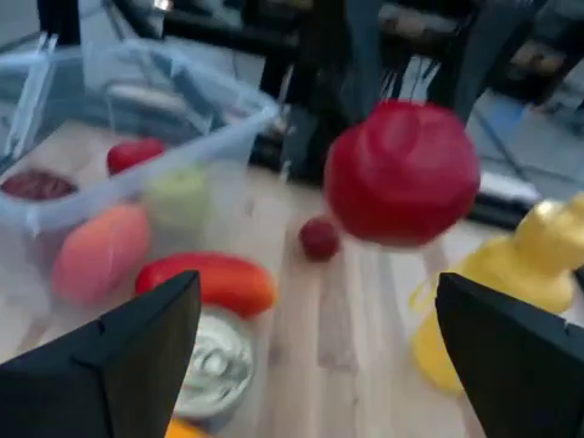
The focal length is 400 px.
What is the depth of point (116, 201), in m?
0.245
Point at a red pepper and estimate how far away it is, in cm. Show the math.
Location: (236, 281)
Edge pixels: (146, 266), (276, 294)
Apparent size = √((276 − 146)² + (294 − 266)²) = 133 px
Actual size ≈ 11.3 cm
Depth = focal length × actual size ÷ apparent size = 400 × 11.3 ÷ 133 = 34.0 cm
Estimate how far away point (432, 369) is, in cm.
35.3
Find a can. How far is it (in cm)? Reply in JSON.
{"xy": [220, 370], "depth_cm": 28.0}
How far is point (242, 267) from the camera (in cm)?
34.5
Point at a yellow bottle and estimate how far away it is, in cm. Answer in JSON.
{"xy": [522, 263], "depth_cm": 28.3}
